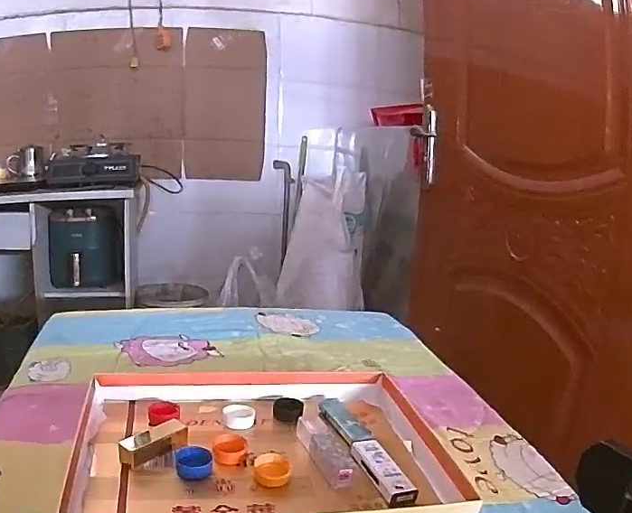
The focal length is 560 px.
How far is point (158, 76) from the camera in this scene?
2.19m

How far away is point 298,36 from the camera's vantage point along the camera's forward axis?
230.1 centimetres

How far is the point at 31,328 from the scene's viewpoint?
1.80 metres

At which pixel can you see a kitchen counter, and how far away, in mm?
(34, 197), 1646 mm

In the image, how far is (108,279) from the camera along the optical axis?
188.2 centimetres

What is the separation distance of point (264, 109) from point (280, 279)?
2.677ft

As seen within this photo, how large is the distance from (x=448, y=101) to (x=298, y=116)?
1258 millimetres

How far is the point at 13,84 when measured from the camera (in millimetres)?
2030

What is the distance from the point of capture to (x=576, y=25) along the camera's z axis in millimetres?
769

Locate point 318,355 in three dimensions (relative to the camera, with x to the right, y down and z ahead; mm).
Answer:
(4, 125, 701)

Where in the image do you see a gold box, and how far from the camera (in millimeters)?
[152,445], 409 millimeters

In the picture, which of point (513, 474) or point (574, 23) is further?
point (574, 23)

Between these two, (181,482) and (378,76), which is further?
(378,76)

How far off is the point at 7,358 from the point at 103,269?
0.50m

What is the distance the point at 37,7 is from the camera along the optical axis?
1999mm

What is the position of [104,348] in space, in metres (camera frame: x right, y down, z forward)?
(-0.267, 0.113, 0.660)

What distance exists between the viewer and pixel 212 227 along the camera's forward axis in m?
2.29

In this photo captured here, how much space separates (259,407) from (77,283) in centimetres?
153.8

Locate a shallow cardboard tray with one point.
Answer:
(80,454)

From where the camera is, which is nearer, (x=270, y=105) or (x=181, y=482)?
(x=181, y=482)

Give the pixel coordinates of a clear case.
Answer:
(328, 454)
